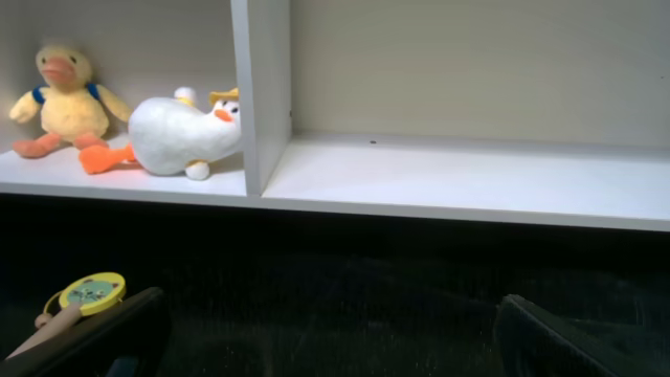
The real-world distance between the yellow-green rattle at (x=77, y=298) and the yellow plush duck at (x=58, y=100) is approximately 22.5 centimeters.
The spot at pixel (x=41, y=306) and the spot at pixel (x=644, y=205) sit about 55.9 centimeters from each other.
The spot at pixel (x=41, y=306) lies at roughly 30.9 centimeters from the camera.
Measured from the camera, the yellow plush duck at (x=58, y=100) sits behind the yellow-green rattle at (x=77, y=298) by 8.1 centimeters.
